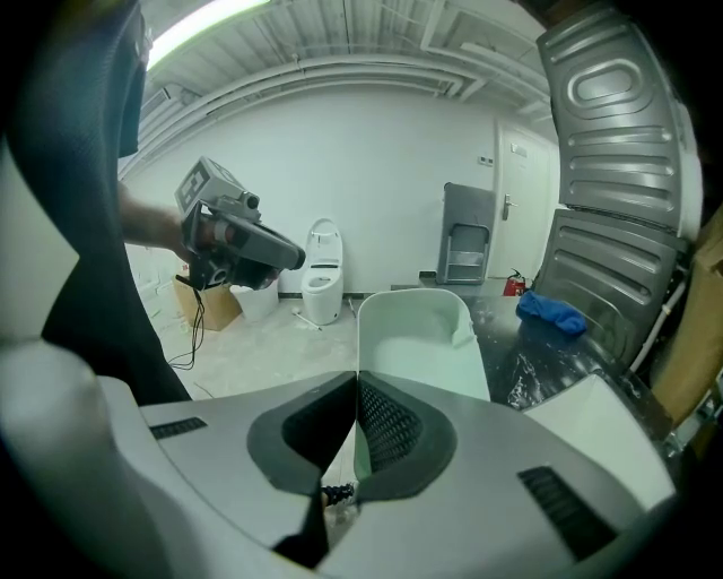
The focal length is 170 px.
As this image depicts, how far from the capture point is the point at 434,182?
1.638 metres

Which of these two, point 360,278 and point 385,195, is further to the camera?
point 360,278

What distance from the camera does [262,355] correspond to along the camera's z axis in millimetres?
1294

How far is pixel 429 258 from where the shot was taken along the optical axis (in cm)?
197.3

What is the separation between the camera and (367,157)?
5.057 feet

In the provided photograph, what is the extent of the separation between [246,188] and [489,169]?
9.514 ft

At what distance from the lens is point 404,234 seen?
1.864 meters

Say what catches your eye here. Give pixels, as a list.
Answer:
- soap dish (420,340)

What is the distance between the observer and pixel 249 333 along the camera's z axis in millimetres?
1535

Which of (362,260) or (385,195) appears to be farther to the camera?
(362,260)

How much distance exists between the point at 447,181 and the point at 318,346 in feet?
7.210

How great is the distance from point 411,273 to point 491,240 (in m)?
1.070

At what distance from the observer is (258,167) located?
5.009 ft

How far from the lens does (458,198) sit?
1.537 m

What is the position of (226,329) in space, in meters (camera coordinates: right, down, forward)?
(-1.459, 0.464, 1.548)

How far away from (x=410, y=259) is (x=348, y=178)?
3.776ft

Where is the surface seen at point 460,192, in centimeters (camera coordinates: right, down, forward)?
(104.5, -98.9, 151.4)

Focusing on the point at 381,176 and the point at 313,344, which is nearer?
the point at 313,344
